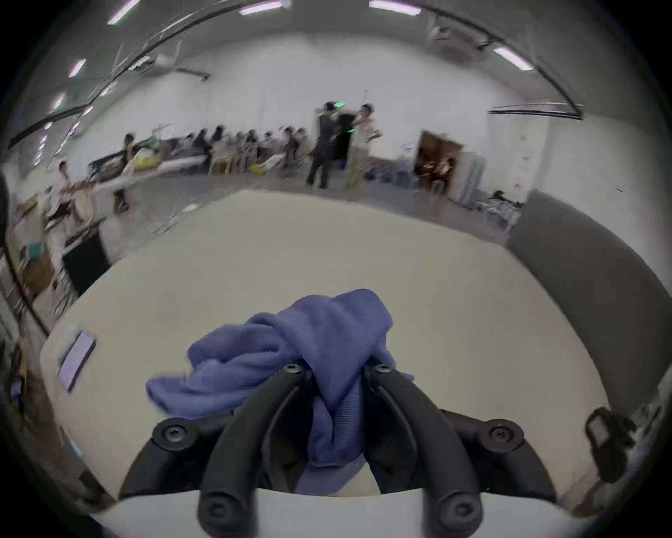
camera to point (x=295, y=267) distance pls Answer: About 57.4 centimeters.
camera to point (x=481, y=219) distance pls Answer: About 464.3 centimeters.
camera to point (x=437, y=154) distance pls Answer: About 585.2 centimeters.
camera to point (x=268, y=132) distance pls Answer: About 492.9 centimeters.
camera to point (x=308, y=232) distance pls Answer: About 78.0 centimeters.
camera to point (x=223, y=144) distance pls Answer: About 368.8 centimeters.
